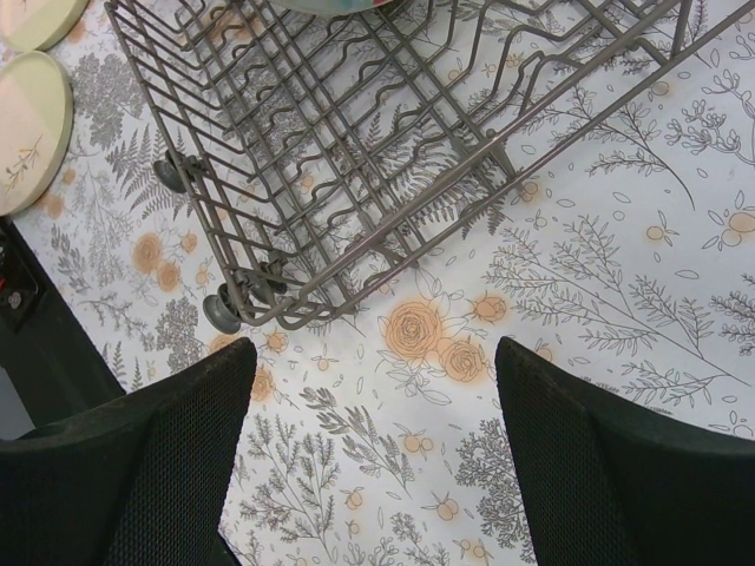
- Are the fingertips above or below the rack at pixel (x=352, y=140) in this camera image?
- Below.
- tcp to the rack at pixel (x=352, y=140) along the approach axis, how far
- ~9.6in.
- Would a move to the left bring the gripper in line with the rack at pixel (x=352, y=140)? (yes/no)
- Yes.
